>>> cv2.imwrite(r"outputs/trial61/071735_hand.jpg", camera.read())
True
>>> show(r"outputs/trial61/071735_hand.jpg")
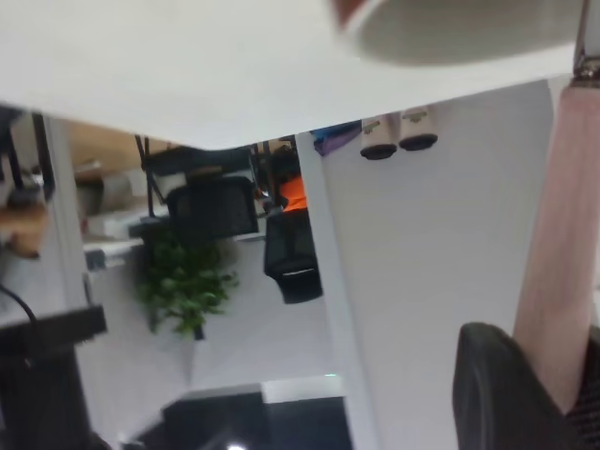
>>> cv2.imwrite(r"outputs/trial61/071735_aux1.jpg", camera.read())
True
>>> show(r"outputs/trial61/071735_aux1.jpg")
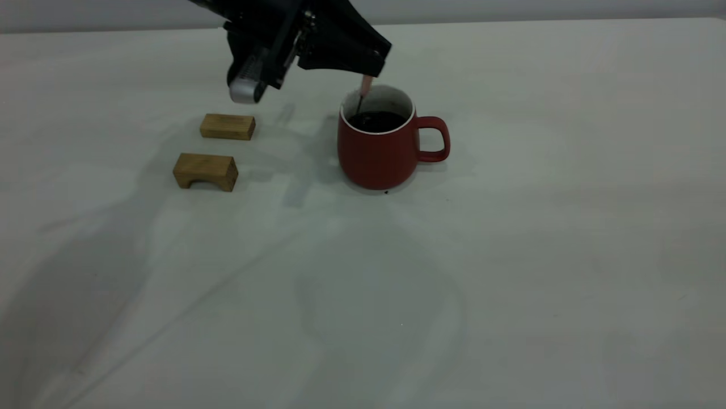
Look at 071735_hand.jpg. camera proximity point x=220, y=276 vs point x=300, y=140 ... point x=300, y=140
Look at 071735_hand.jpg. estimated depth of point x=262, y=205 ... 3.10 meters
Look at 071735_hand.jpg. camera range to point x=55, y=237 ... 2.06 meters
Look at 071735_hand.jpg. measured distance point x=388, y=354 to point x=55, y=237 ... 1.23 meters
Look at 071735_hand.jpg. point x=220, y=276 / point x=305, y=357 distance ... 0.90 meters
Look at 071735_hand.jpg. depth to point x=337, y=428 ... 3.99 meters
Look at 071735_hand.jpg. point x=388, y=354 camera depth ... 1.58 meters
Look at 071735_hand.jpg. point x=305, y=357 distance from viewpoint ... 4.28 meters
